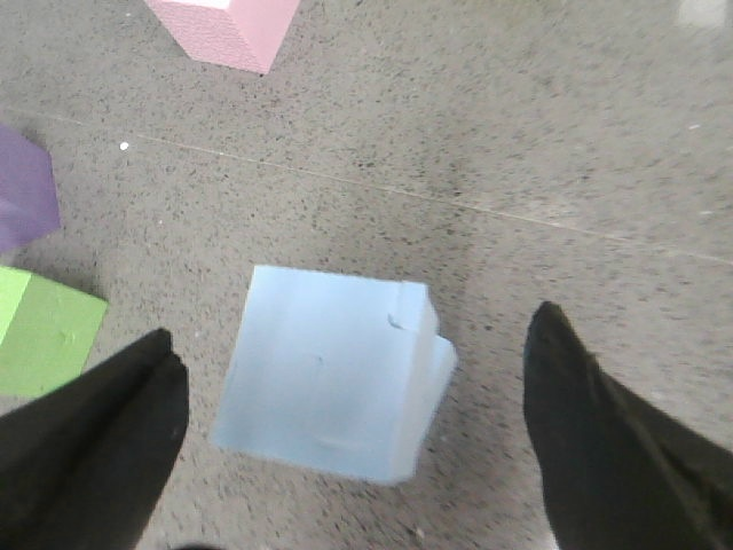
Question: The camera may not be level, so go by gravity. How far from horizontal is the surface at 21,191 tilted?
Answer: around 87°

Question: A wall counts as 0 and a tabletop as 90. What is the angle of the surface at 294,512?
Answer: around 90°

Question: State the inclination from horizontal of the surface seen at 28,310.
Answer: around 89°

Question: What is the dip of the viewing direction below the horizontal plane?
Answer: around 69°

